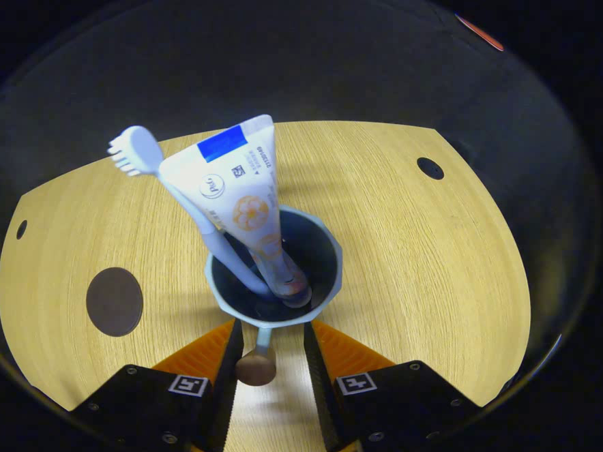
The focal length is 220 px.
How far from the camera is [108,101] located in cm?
19.9

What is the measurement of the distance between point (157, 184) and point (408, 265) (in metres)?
0.363

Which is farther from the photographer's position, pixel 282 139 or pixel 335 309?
pixel 282 139

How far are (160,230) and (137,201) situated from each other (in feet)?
0.251

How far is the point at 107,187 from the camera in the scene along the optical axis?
262mm

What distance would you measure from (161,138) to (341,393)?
1.482ft

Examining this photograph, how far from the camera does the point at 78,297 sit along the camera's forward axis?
0.168 m

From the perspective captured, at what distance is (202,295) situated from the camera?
0.671 ft

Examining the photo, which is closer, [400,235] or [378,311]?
[378,311]

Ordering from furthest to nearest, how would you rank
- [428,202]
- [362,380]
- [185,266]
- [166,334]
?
[428,202] > [185,266] > [166,334] > [362,380]

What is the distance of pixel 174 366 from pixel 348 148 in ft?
1.243

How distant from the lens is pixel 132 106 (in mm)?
233

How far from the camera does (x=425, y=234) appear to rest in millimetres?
274

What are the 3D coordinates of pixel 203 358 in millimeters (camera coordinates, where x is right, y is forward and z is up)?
(-46, 84, -74)

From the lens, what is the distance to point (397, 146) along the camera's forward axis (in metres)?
0.378

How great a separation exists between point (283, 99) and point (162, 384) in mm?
396

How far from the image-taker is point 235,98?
28.9 centimetres

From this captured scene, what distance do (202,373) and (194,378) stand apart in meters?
0.011

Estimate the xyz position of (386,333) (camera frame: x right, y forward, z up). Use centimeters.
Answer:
(9.7, 20.4, -12.5)

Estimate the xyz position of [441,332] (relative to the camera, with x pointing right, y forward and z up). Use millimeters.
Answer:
(177, 202, -135)

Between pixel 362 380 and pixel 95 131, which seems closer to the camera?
pixel 362 380

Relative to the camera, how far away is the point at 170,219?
9.77 inches

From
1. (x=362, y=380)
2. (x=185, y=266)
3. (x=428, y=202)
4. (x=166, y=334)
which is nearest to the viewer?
(x=362, y=380)
